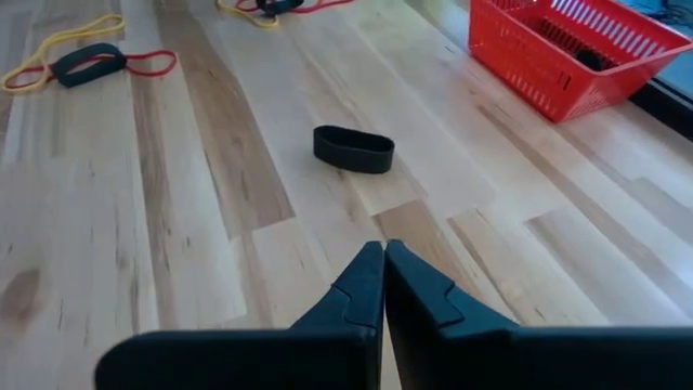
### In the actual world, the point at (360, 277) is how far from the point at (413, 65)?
0.304 metres.

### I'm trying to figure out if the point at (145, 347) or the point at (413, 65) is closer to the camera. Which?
The point at (145, 347).

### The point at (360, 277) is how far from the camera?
0.076 metres.

